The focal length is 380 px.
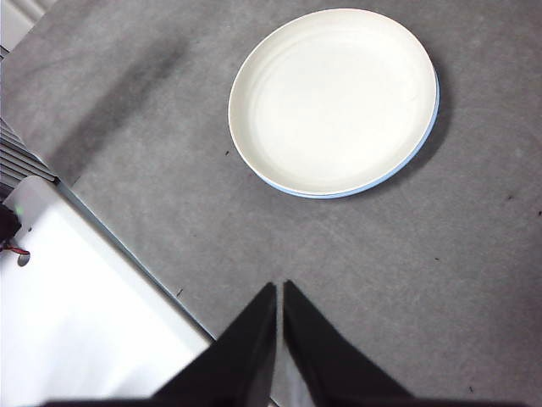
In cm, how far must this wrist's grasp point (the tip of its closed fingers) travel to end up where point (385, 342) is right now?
22.2

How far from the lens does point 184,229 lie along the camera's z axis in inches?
16.08

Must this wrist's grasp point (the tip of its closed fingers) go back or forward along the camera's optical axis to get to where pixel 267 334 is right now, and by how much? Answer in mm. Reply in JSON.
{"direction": "back", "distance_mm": 31}

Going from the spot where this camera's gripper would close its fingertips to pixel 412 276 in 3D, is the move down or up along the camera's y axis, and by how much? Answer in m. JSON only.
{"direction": "down", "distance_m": 0.033}

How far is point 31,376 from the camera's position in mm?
400

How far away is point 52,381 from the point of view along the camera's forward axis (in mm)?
390

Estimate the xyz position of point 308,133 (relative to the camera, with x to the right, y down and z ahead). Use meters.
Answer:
(0.032, -0.072, 0.396)

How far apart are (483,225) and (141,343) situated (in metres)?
0.33

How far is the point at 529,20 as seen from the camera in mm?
367

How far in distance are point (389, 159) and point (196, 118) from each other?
23.8 cm

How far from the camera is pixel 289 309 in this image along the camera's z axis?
10.0 centimetres

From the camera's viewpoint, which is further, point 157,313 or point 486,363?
point 157,313

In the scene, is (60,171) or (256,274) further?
(60,171)

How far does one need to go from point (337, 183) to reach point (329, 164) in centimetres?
2.6

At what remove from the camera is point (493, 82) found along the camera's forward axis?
35.6 centimetres

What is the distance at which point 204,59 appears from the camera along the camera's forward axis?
0.49m

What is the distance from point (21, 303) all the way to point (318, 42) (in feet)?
1.47

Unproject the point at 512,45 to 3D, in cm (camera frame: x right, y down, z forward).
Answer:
(22.3, -14.9, 36.3)

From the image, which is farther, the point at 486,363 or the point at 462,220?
the point at 462,220

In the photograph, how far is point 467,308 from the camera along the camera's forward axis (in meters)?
0.30

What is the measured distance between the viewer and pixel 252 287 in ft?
1.19

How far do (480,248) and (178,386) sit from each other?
30.1cm

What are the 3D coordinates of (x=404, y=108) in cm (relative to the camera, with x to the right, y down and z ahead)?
(12.1, -9.0, 36.7)

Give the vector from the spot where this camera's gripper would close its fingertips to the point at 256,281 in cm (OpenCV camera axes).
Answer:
(-2.2, 4.5, 24.0)

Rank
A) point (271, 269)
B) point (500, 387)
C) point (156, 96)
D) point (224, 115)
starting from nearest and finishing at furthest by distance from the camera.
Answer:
1. point (500, 387)
2. point (271, 269)
3. point (224, 115)
4. point (156, 96)

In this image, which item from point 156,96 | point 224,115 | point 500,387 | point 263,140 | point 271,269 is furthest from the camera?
point 156,96

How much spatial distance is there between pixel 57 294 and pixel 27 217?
12.4 centimetres
